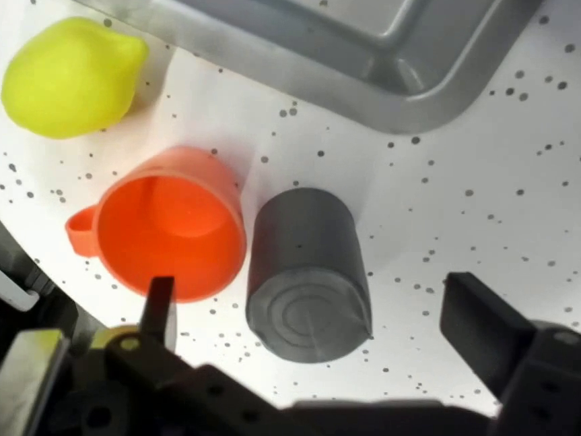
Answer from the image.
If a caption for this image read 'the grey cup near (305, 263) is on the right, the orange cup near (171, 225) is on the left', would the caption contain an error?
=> no
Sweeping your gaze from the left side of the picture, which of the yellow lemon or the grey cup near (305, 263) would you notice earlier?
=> the yellow lemon
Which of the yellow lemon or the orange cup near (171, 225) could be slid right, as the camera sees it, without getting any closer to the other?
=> the orange cup
